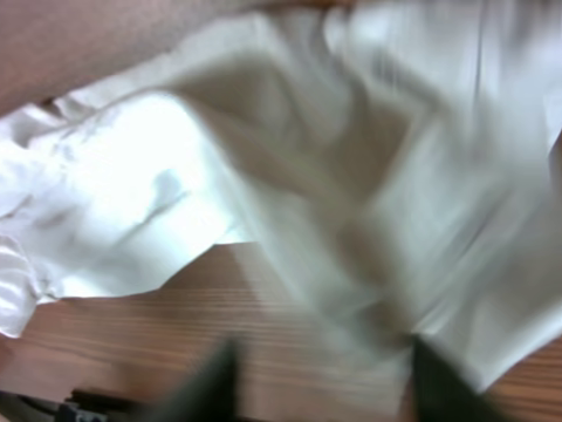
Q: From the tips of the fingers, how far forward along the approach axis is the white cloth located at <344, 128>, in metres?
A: About 0.118 m, forward only.
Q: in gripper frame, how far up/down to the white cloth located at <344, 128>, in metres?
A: It's 0.029 m up.
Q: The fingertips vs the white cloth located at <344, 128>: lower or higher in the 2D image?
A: In the 2D image, the fingertips appear lower than the white cloth located at <344, 128>.
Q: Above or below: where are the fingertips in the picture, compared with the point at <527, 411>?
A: In the picture, the fingertips are above the point at <527, 411>.
